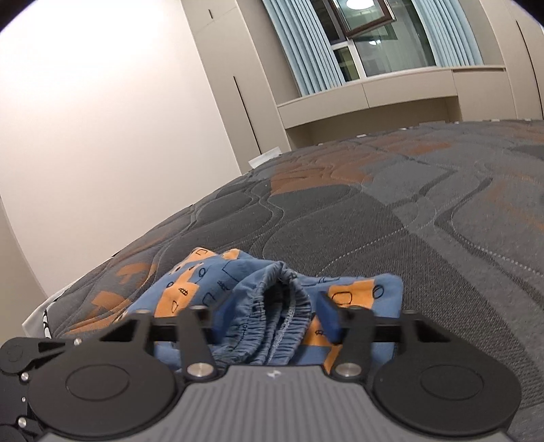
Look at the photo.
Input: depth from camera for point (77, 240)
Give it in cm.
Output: approx. 113.7 cm
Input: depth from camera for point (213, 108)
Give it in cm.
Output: approx. 195.9 cm
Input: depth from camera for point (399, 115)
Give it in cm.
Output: approx. 168.7 cm
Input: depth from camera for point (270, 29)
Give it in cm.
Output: approx. 179.7 cm
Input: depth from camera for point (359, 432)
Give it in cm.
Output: approx. 3.9 cm
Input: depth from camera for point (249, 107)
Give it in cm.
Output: approx. 188.3 cm
